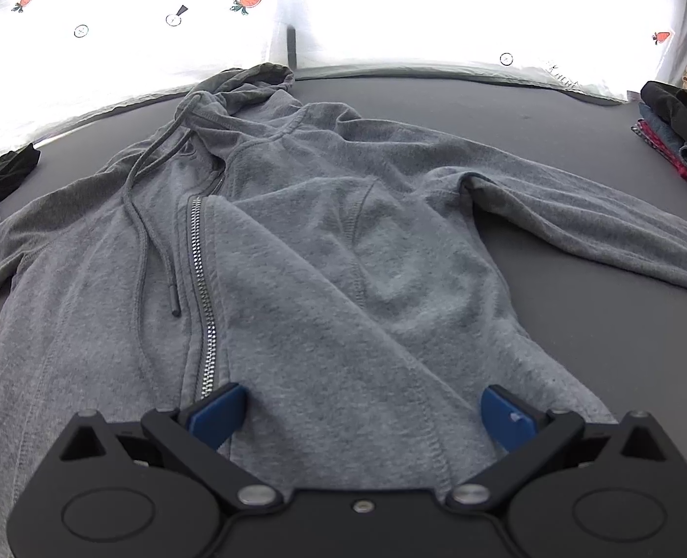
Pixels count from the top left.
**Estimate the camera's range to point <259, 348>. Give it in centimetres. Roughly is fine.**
~13 centimetres

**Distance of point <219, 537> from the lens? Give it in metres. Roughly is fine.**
~0.04 metres

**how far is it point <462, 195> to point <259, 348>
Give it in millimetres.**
~156 millimetres

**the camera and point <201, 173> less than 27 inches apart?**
Yes

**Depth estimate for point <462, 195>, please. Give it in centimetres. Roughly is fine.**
~21 centimetres

